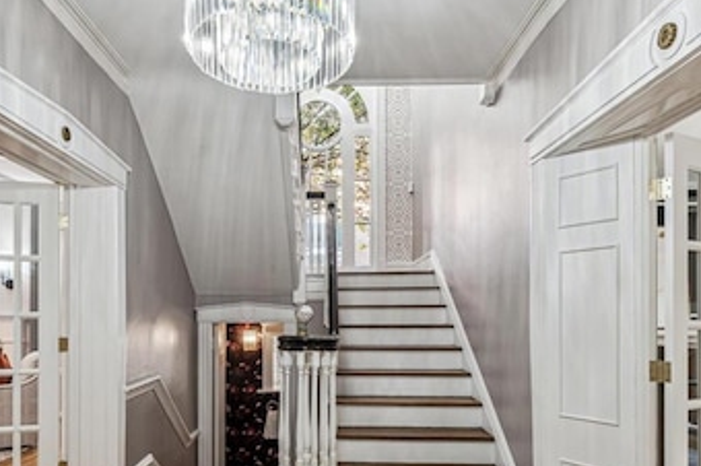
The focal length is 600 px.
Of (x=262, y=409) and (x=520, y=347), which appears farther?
(x=262, y=409)

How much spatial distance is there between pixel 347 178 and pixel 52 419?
5462 millimetres

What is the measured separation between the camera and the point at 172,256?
5059 millimetres

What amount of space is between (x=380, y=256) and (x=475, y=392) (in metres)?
3.93

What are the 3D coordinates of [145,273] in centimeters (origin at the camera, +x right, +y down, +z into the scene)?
(-147, 30, 424)

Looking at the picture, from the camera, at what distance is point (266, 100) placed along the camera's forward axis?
4.13m

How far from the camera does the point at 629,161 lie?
8.83ft

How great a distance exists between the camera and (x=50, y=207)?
3.55 meters

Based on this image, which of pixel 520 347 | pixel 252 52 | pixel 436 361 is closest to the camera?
pixel 252 52

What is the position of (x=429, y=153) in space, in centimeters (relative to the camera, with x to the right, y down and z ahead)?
(85, -83, 679)

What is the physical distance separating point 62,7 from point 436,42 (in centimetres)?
187

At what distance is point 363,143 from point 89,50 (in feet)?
17.4

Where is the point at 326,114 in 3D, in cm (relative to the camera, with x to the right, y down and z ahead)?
(-34, -156, 846)

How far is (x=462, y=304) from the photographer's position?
4.88 m

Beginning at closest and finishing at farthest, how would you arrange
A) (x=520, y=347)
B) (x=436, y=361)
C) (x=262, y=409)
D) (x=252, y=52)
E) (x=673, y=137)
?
(x=252, y=52)
(x=673, y=137)
(x=520, y=347)
(x=436, y=361)
(x=262, y=409)

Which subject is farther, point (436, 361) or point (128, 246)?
point (436, 361)

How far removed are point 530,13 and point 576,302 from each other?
141 cm

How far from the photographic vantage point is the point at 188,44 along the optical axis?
71.6 inches

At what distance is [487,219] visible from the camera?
13.7 feet

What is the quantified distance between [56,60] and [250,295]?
3371mm

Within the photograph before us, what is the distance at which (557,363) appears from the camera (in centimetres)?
289

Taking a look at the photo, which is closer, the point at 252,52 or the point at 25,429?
the point at 252,52

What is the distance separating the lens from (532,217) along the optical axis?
3158 millimetres
